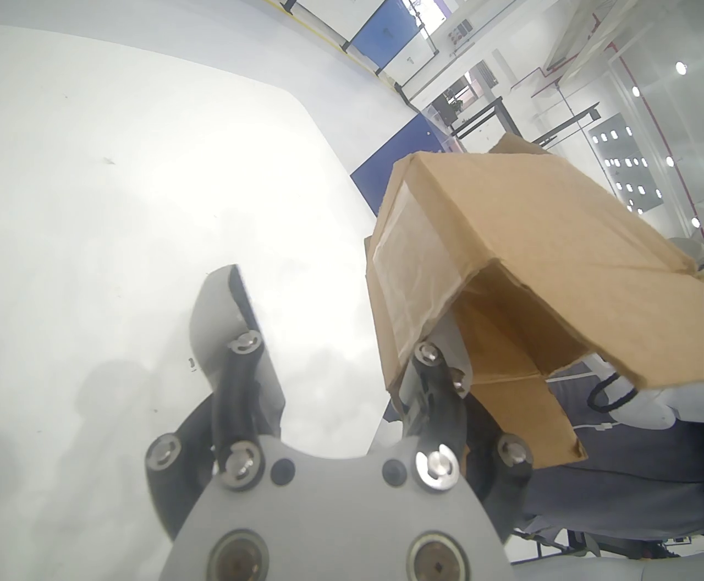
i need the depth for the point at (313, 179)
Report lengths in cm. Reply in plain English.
Relative to the camera, the point at (313, 179) sits at a depth of 49.8 centimeters.
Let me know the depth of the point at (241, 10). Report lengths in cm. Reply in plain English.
The point at (241, 10) lies at roughly 207.9 centimeters from the camera.
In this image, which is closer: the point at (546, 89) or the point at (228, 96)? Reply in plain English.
Between the point at (546, 89) and the point at (228, 96), the lens is nearest to the point at (228, 96).
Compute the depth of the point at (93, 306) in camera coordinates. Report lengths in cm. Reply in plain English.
The camera sees the point at (93, 306) at a depth of 18.8 centimeters.
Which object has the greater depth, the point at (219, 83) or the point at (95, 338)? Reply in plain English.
For the point at (219, 83) versus the point at (95, 338), the deeper object is the point at (219, 83).
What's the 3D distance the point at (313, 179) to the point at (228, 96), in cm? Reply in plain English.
The direct distance between the point at (313, 179) and the point at (228, 96) works out to 18.8 centimeters.
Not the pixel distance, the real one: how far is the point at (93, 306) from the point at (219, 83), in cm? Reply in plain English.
The point at (93, 306) and the point at (219, 83) sit about 41.7 centimeters from each other.
